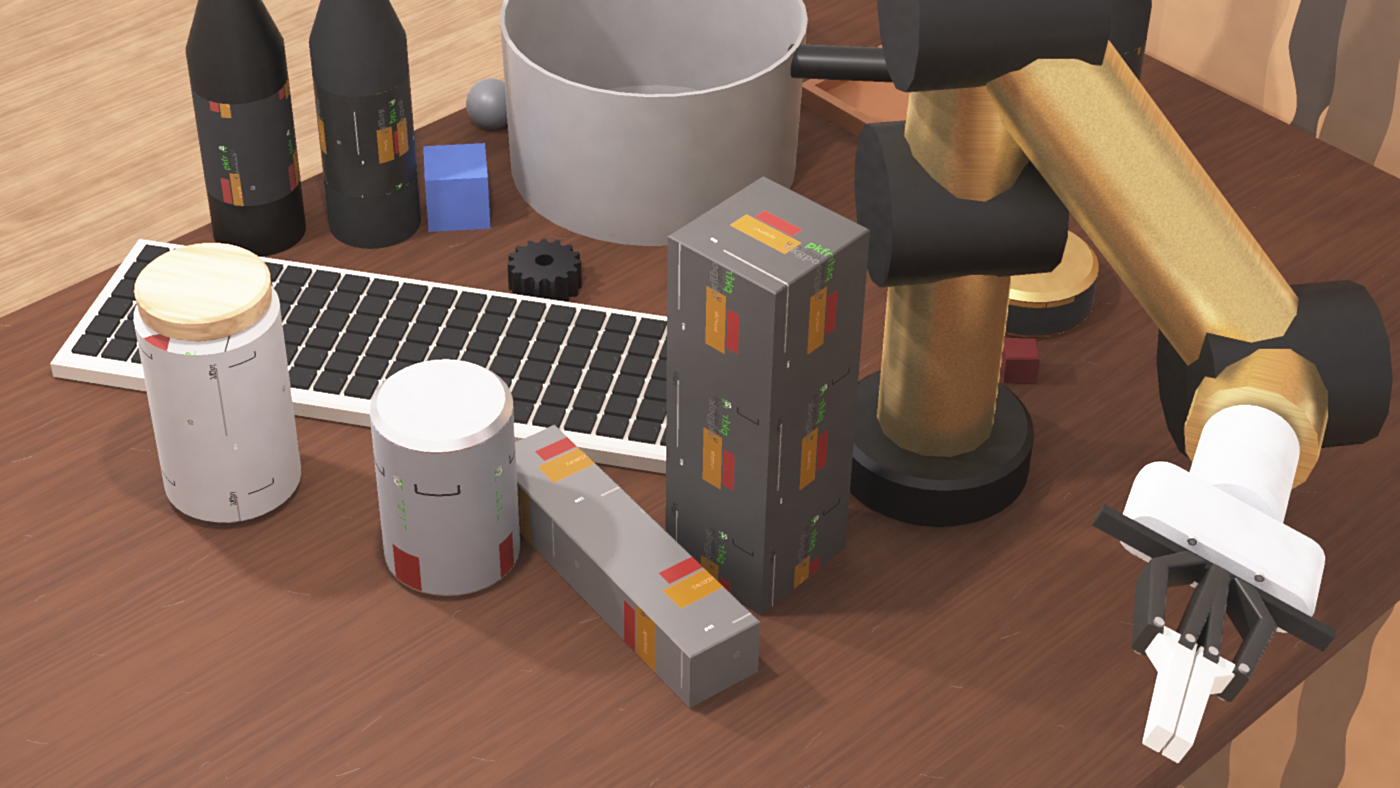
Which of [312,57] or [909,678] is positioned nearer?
[909,678]

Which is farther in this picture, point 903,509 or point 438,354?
point 438,354

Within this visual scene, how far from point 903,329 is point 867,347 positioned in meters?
0.17

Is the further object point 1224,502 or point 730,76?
point 730,76

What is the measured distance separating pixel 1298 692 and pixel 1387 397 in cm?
80.9

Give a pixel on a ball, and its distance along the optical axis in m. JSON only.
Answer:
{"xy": [488, 103], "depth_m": 1.534}

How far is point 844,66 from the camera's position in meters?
1.41

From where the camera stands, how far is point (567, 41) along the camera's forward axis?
1552 millimetres

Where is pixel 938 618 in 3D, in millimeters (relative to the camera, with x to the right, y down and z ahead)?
(127, 120, 1196)

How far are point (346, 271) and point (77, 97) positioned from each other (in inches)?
65.59

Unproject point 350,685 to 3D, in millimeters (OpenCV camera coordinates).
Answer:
(-180, 150, 1152)

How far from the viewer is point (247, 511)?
1.24 m

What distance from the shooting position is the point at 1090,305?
54.81 inches

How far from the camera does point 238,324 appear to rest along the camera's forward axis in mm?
1163

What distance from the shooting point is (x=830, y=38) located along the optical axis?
65.37 inches

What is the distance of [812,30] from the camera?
5.475 feet

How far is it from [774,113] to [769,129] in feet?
0.04

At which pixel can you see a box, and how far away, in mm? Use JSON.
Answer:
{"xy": [632, 570], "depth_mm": 1166}

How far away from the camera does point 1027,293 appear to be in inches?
53.66
